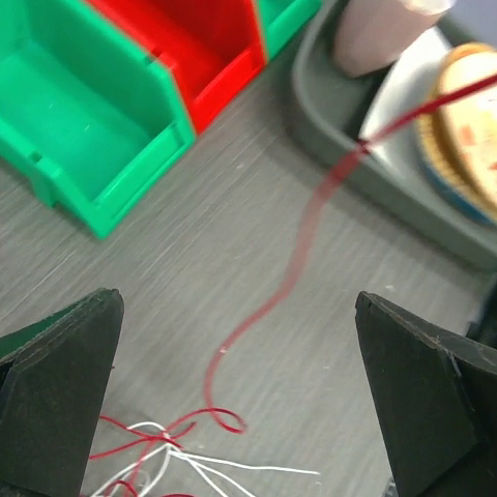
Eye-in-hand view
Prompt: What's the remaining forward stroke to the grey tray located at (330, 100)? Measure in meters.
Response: 0.334 meters

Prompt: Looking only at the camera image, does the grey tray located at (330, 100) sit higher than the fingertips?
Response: yes

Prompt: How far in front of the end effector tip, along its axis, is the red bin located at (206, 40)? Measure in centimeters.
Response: 34.1 centimeters

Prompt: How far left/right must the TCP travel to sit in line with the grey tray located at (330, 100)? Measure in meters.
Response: right: 0.099 meters

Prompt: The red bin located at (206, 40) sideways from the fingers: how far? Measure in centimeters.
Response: left: 3.5 centimeters

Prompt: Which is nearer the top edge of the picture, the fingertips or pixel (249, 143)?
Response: pixel (249, 143)

